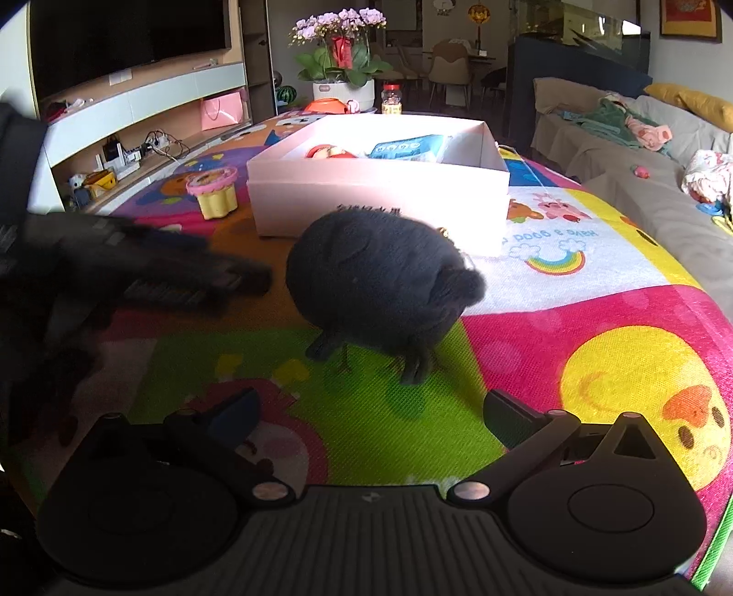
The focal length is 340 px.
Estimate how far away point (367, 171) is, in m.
0.222
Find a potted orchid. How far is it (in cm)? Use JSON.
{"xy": [339, 51], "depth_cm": 104.7}
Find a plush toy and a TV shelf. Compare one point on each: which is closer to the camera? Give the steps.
Plush toy: at (380, 279), depth ~ 13.7 cm
TV shelf: at (136, 110), depth ~ 131.5 cm
Compare the depths: 13.7 < 131.5
Answer: plush toy
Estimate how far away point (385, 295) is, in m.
0.139
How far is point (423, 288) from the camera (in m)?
0.138
